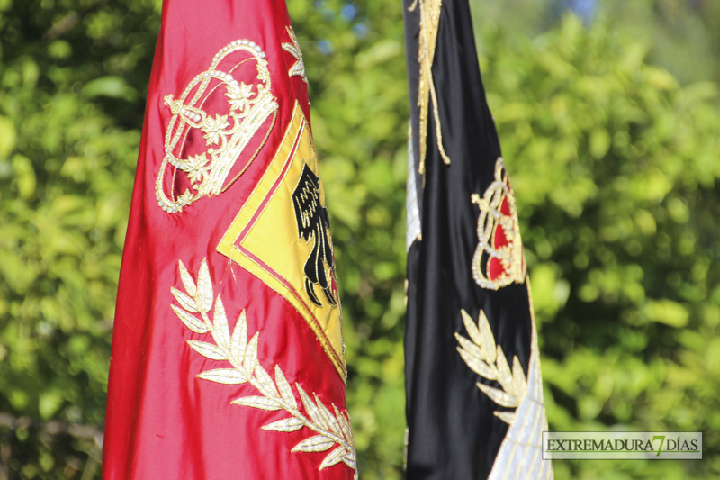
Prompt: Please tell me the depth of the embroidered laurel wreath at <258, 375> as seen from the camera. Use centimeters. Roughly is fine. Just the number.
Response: 105

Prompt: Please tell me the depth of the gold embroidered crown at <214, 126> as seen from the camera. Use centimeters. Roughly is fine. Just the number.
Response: 107

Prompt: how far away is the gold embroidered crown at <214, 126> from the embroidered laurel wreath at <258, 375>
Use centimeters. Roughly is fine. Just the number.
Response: 27

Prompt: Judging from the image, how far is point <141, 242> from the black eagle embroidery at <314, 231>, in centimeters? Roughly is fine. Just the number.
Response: 19

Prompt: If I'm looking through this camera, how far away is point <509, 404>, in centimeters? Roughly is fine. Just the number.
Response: 122

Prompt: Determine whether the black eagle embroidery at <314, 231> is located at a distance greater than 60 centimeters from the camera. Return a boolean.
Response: true

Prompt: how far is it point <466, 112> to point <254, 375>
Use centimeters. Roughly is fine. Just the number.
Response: 43

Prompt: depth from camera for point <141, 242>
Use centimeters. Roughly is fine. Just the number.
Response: 110

